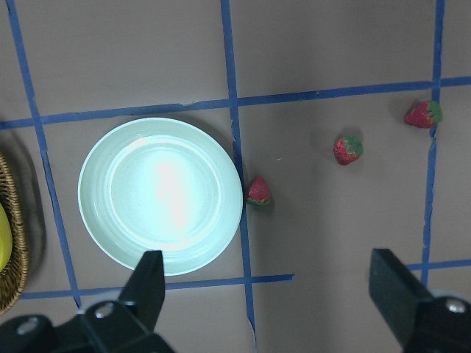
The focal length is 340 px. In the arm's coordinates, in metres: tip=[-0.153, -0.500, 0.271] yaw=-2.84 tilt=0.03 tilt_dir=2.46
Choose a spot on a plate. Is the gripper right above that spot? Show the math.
Plate: pixel (159, 184)
Where the gripper would land: (252, 156)
Gap right in the image ≈ -0.117 m
Gap up in the image ≈ -0.032 m
Image right, in the arm's axes = (cos(yaw), sin(yaw)) = (cos(-2.84), sin(-2.84)) = (-0.955, -0.297)
Image up, in the arm's axes = (-sin(yaw), cos(yaw)) = (0.297, -0.955)
Move = gap right × image right + gap up × image up = -0.117 × (-0.955, -0.297) + (-0.032) × (0.297, -0.955) = (0.102, 0.065) m
New position = tip + move = (-0.153, -0.500) + (0.102, 0.065) = (-0.051, -0.435) m
Distance to move = √(0.102² + 0.065²) = 0.121 m
Lined up (within 0.02 m)? 0.121 ≥ 0.02, so no
